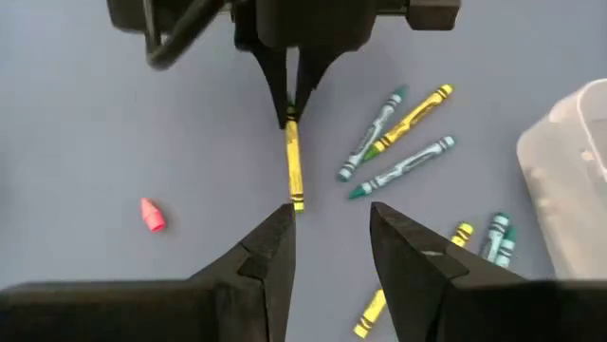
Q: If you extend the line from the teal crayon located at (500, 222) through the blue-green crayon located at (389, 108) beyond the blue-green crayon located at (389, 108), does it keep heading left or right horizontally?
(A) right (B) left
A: (B)
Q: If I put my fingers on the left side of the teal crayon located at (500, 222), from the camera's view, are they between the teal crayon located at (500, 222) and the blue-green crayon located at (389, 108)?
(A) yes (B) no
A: (A)
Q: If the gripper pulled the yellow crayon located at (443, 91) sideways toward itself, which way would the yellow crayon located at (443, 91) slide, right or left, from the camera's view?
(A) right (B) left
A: (B)
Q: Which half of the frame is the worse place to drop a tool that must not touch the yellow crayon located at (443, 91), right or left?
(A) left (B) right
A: (B)
